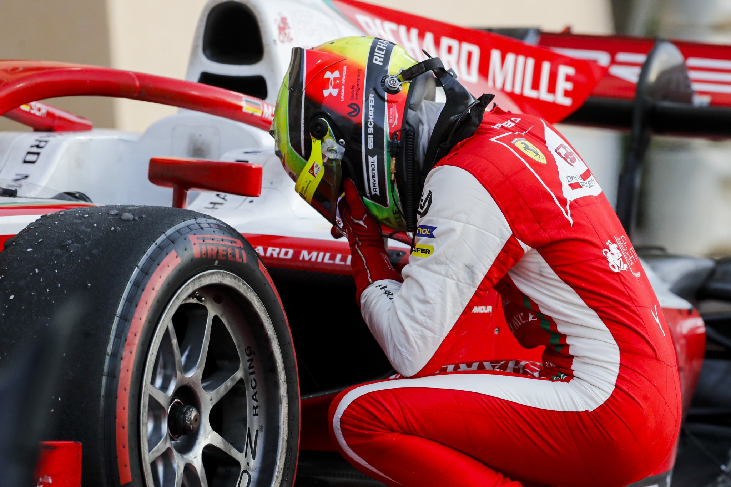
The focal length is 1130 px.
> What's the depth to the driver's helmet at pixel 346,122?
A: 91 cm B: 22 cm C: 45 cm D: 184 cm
D: 184 cm
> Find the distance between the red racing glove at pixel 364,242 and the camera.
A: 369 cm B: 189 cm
B: 189 cm
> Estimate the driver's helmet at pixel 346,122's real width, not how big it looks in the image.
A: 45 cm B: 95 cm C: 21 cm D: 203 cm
C: 21 cm
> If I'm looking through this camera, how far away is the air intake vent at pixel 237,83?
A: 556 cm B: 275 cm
B: 275 cm
